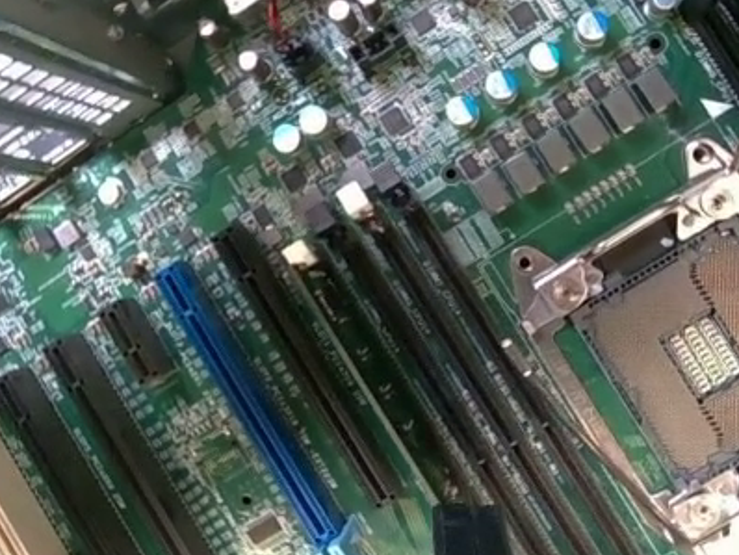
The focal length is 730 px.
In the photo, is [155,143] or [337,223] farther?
[155,143]

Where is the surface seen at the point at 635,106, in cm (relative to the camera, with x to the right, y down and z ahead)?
(7.1, -4.6, 19.0)

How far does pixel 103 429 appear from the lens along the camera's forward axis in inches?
8.60

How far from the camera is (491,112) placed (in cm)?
20.4

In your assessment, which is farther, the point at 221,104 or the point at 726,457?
the point at 221,104

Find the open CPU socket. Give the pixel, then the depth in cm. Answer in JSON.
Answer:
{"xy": [708, 355], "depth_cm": 19.7}

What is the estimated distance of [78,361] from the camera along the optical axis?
0.220 metres

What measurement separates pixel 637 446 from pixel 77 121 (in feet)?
0.584

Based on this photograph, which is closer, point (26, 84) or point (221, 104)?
point (26, 84)

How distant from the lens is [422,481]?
0.210 m

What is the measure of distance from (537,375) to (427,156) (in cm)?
7.0

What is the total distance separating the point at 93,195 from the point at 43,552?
10.7cm

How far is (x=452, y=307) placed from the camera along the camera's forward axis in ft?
0.679

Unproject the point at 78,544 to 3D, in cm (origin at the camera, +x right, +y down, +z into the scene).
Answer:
(-9.0, 8.3, 23.3)

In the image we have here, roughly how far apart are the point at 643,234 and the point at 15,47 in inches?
6.28

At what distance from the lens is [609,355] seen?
200 millimetres

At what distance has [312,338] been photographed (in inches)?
8.43

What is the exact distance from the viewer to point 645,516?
0.661ft
